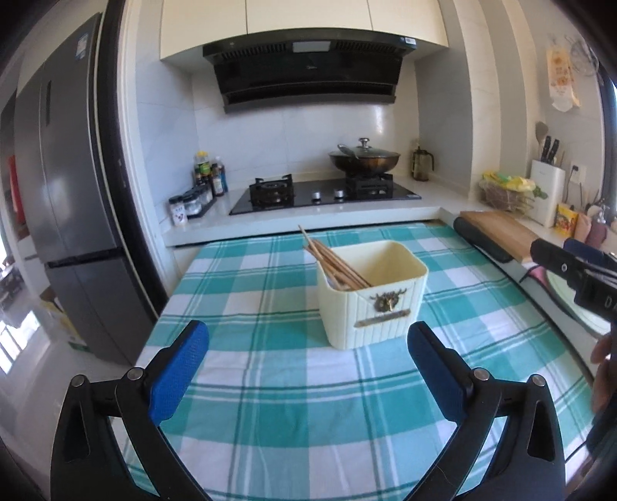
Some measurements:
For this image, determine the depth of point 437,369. 77 mm
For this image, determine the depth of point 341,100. 1013 mm
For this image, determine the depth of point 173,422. 249 mm
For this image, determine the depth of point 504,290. 427 mm
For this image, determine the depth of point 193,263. 671 mm
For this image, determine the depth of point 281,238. 762 mm
